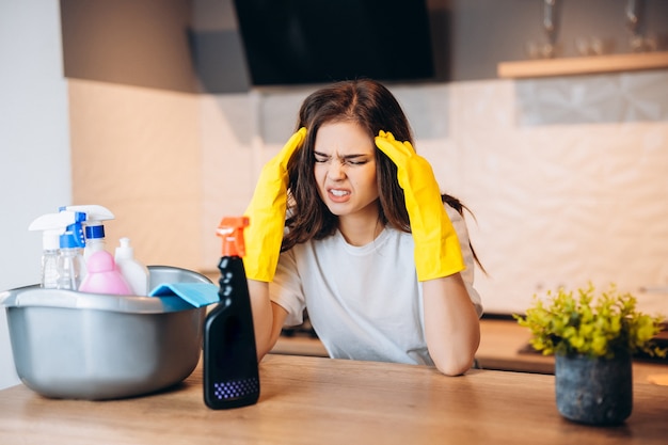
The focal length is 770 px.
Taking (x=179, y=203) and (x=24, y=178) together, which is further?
(x=179, y=203)

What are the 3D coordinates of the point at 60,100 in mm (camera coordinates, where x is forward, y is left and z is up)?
(2408, 853, 379)

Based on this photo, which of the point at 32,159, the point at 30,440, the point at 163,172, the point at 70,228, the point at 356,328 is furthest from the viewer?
the point at 163,172

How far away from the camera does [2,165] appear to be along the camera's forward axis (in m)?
2.45

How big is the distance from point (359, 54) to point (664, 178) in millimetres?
1126

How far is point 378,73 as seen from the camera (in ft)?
9.21

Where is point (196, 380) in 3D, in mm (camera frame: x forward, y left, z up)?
(1373, 244, -281)

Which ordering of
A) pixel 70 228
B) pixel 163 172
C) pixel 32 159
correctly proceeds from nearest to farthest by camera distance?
pixel 70 228
pixel 32 159
pixel 163 172

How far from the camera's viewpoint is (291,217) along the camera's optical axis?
178 cm

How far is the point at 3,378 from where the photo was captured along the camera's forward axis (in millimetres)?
2436

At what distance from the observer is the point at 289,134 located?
3023 millimetres

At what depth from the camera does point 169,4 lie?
299 centimetres

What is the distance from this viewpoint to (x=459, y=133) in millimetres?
2781

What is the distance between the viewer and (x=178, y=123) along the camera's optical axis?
9.95 feet

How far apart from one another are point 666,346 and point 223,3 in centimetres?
207

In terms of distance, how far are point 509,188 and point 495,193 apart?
52 millimetres

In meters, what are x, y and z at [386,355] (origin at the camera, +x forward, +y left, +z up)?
(1.71, -0.12, -0.29)

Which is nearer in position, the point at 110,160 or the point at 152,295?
the point at 152,295

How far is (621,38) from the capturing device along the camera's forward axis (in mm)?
2555

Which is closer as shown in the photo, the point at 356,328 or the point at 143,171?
the point at 356,328

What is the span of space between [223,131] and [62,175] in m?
0.87

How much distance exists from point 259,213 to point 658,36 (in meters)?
1.61

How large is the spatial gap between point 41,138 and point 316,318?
3.89 ft
